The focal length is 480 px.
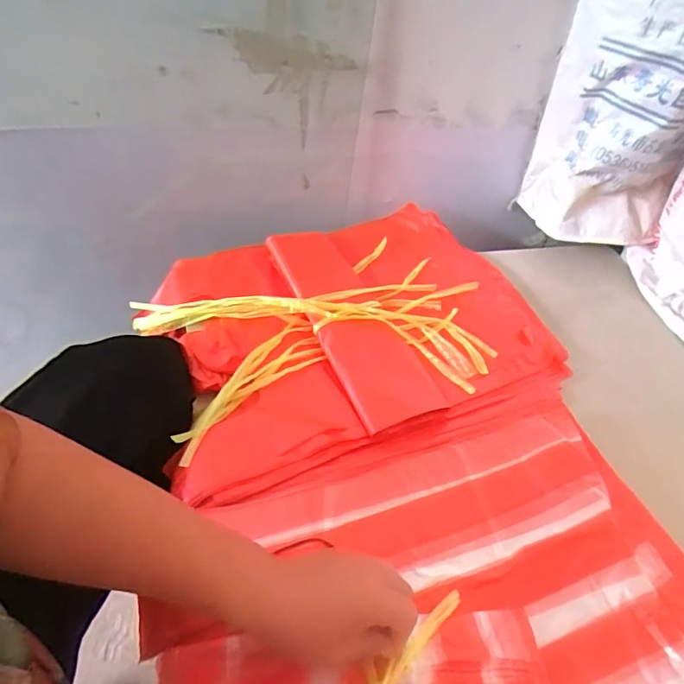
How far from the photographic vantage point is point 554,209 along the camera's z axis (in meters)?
0.833

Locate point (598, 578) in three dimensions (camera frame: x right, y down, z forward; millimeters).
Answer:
(247, 228, 466)

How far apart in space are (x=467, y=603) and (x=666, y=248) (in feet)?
2.189

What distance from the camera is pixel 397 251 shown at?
30.33 inches

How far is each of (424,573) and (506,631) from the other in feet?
0.276

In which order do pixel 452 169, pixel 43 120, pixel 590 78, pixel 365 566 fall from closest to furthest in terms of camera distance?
pixel 365 566, pixel 43 120, pixel 590 78, pixel 452 169

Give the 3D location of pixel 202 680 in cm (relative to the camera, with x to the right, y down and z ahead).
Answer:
(-10.8, 26.2, 37.4)

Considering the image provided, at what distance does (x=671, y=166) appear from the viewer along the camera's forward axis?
797 millimetres

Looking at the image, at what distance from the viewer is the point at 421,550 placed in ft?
1.570

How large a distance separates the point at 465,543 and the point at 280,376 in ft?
0.916

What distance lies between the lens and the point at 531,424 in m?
0.570

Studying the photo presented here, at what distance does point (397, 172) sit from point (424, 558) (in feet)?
2.036

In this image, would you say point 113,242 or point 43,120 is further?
point 113,242

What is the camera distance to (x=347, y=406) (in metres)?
0.581

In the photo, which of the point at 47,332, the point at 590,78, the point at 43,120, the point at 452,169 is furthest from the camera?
the point at 47,332

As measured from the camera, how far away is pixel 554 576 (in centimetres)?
47.2

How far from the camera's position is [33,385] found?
512 mm

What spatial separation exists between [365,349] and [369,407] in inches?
3.29

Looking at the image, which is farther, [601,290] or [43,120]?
[601,290]

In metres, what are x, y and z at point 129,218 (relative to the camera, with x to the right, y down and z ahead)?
(-0.389, -0.227, 0.886)

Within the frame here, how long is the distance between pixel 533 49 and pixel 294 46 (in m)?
0.362

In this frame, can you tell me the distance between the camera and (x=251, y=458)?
524 mm

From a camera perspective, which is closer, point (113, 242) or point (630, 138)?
point (630, 138)
